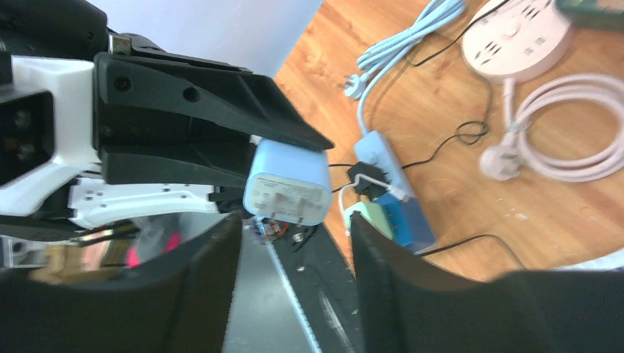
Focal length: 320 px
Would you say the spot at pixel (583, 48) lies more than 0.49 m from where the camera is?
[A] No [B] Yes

[A] No

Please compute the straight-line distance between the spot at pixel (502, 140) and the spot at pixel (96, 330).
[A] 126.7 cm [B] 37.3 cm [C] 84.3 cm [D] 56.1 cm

[B] 37.3 cm

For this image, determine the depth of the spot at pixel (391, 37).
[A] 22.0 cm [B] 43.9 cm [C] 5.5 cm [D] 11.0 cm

[B] 43.9 cm

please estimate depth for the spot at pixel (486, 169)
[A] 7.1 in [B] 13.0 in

[B] 13.0 in

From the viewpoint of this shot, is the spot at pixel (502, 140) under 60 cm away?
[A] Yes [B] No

[A] Yes

